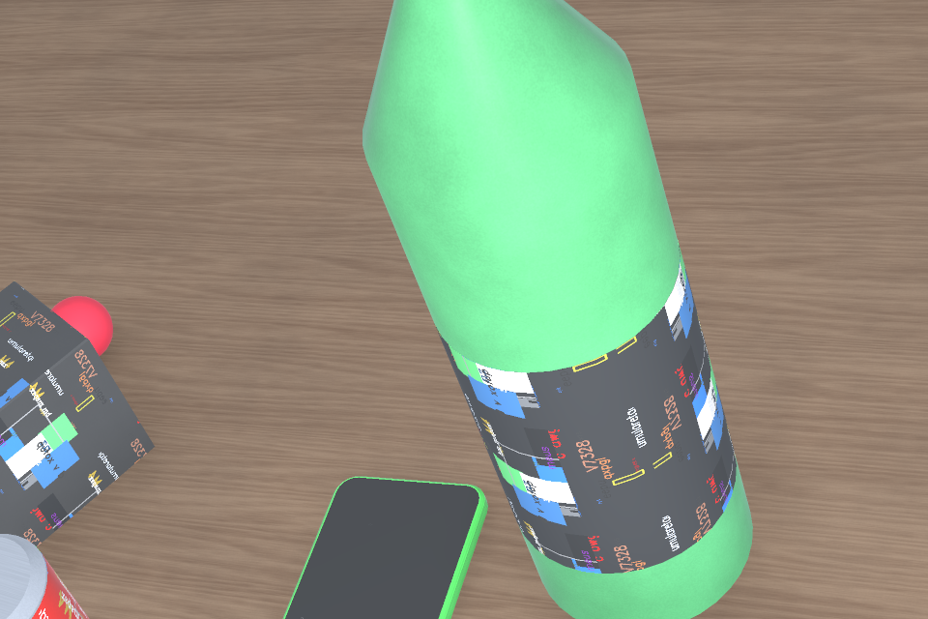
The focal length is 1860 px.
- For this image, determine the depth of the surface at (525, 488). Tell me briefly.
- 66.7 cm, roughly.
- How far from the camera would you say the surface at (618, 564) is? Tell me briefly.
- Looks like 68.2 cm.
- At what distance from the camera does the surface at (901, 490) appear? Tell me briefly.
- The depth is 72.6 cm.
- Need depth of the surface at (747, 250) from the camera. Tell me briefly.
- Its depth is about 83.8 cm.
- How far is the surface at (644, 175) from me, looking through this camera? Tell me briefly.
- It's roughly 58.3 cm from the lens.
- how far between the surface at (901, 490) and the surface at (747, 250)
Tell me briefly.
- That's roughly 15.4 cm.
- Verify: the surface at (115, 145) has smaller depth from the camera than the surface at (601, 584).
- nope
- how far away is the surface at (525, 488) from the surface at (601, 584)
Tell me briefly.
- That's roughly 5.6 cm.
